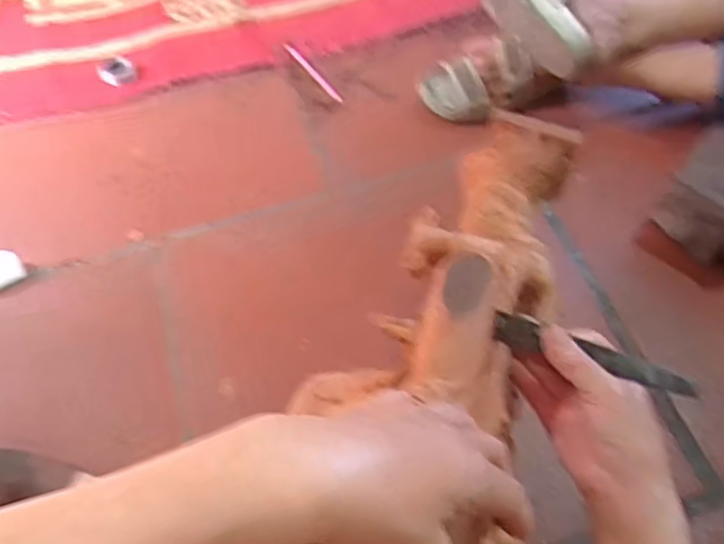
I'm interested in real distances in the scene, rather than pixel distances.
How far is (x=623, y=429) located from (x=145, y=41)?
99.5 centimetres

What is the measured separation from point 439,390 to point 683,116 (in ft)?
2.287

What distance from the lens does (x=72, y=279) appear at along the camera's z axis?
2.832 feet

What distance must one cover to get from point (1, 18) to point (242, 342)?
824 millimetres

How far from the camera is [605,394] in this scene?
41.3 cm

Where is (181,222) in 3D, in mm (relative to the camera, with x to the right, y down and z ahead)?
(-250, -68, 909)

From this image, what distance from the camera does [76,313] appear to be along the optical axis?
0.836m

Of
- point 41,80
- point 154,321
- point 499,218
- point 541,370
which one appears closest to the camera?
point 541,370

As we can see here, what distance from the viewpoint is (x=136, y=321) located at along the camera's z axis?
2.714ft

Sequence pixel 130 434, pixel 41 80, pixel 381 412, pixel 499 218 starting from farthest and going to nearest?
pixel 41 80
pixel 130 434
pixel 499 218
pixel 381 412

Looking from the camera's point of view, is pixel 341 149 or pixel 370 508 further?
pixel 341 149

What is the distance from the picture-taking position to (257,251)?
0.845 meters

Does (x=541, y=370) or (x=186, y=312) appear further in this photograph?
(x=186, y=312)

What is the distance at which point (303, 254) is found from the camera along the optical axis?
32.45 inches

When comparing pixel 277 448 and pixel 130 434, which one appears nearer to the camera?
pixel 277 448

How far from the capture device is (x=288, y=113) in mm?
1008

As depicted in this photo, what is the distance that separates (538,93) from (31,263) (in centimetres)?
73.5

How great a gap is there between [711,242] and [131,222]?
752 millimetres

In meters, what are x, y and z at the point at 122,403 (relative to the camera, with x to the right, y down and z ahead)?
(-0.280, 0.154, 0.768)

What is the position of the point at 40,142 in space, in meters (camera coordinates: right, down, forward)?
(-0.487, -0.196, 0.997)

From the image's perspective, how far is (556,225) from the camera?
87.2cm

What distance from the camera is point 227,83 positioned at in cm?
104.6

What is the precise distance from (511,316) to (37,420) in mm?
581
